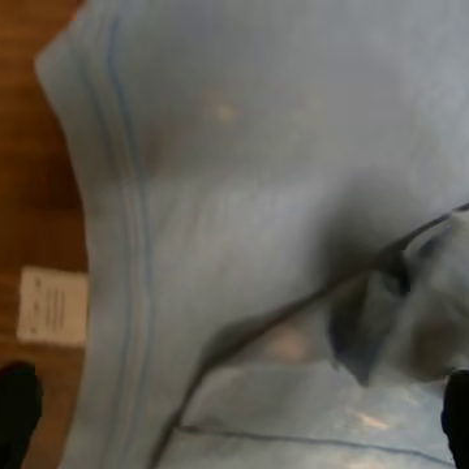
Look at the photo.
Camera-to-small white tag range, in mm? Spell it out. one hundred forty-six millimetres
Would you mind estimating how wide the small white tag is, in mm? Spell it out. twenty-three millimetres
